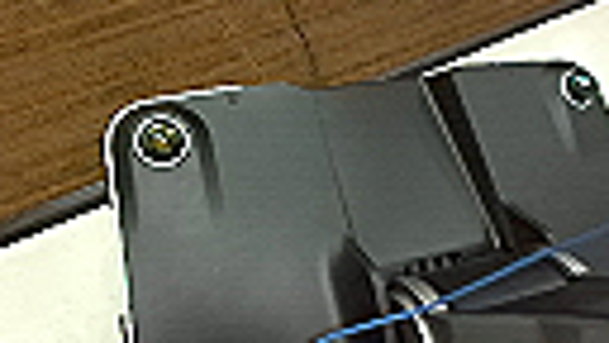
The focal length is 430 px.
Of the spot at (306, 326) and the spot at (83, 2), the camera is closer to the spot at (306, 326).
Seen from the camera, the spot at (59, 26) lies at a depth of 0.727m.
In camera coordinates, the spot at (130, 302) has a depth of 0.397m.
Between the spot at (478, 11) and the spot at (273, 235), the one that comes first in depth is the spot at (273, 235).
The distance between the lens and the spot at (344, 211) is 0.493m.
distance from the spot at (130, 302) to the spot at (273, 235) is roughly 0.147m
